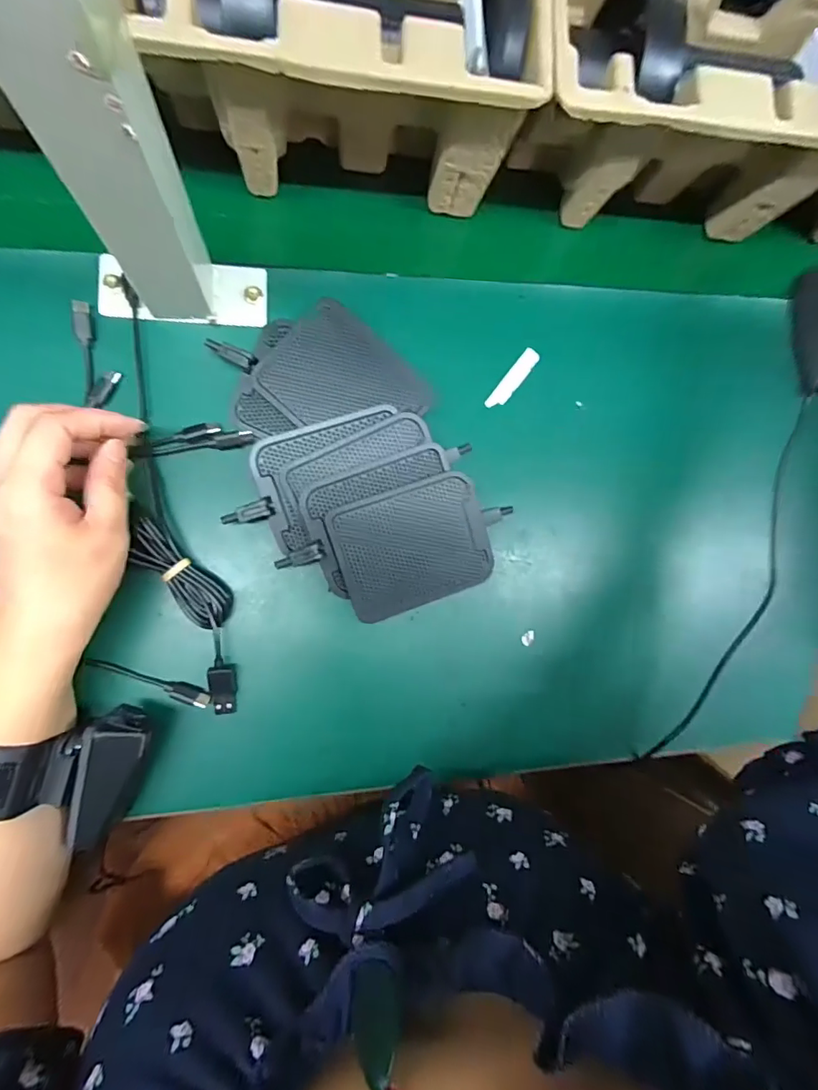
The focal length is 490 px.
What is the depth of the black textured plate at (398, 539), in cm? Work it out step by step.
Endpoints: (340, 572), (484, 521)
Physical span ≈ 10.1 cm
Apparent span = √((484 - 340)² + (572 - 521)²) = 153 px
Distance from the camera = focal length × physical span / apparent span = 490 × 10.1 / 153 = 32.3 cm
